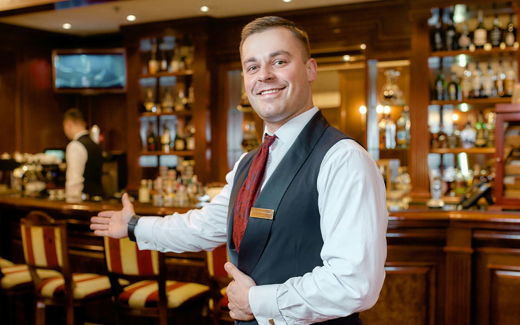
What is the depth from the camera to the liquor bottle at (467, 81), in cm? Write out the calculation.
Edge pixels: (466, 65), (466, 98)
Physical size across the view ≈ 31.6 cm
Size in the image = 98 - 65 = 33 px
Focal length ≈ 460 px
Depth = focal length · physical size / size in the image = 460 · 31.6 / 33 = 440.5 cm
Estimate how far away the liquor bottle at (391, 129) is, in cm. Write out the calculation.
Edge pixels: (389, 114), (389, 148)
Physical size across the view ≈ 34.4 cm
Size in the image = 148 - 114 = 34 px
Depth = focal length · physical size / size in the image = 460 · 34.4 / 34 = 465.4 cm
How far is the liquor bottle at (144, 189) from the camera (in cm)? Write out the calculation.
Edge pixels: (144, 179), (144, 202)
Physical size across the view ≈ 19.8 cm
Size in the image = 202 - 179 = 23 px
Depth = focal length · physical size / size in the image = 460 · 19.8 / 23 = 396.0 cm
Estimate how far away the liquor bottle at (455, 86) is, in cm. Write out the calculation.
Edge pixels: (453, 72), (457, 100)
Physical size across the view ≈ 26.7 cm
Size in the image = √((457 - 453)² + (100 - 72)²) = 28 px
Depth = focal length · physical size / size in the image = 460 · 26.7 / 28 = 438.6 cm
